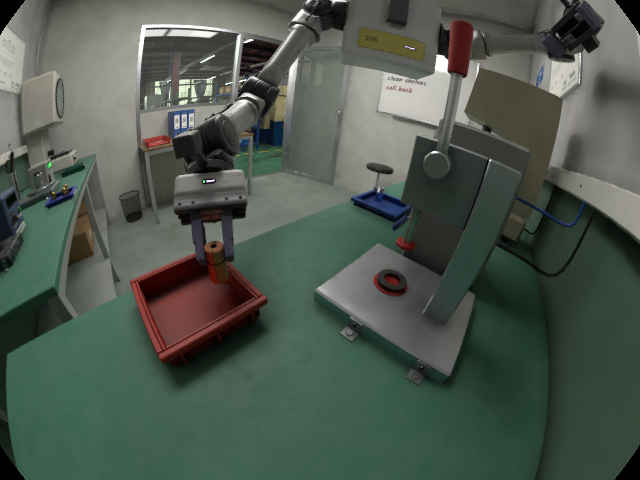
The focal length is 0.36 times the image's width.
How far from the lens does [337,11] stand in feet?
1.427

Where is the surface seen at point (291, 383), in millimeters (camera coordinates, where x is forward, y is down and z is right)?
(228, 166, -33)

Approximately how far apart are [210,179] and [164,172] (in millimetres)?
2748

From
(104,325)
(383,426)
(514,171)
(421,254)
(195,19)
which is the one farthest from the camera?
(195,19)

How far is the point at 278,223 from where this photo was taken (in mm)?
2227

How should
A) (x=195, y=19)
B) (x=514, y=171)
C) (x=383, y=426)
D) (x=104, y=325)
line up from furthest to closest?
(x=195, y=19)
(x=104, y=325)
(x=383, y=426)
(x=514, y=171)

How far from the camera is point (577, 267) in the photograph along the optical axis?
266 millimetres

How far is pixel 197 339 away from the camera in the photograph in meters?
0.217

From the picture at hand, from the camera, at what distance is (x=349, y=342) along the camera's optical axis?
28.8 cm

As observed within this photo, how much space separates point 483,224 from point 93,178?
9.920 ft

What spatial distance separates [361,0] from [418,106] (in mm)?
2263

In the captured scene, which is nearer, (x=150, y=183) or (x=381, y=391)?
(x=381, y=391)

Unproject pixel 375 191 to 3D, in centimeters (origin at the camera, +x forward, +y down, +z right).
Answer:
(77.4, -17.0, 19.4)

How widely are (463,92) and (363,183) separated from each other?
1848mm

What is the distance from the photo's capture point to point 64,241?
356 millimetres

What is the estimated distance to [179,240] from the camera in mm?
1774

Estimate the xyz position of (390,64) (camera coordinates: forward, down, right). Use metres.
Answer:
(0.543, -0.546, 0.219)

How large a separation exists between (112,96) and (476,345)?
309.2cm

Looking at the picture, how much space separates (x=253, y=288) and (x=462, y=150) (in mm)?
311

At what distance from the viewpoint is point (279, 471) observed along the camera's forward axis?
0.137 meters

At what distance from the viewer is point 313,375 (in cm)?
24.1

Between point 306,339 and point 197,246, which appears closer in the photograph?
point 197,246

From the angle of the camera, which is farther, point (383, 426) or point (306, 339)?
point (306, 339)
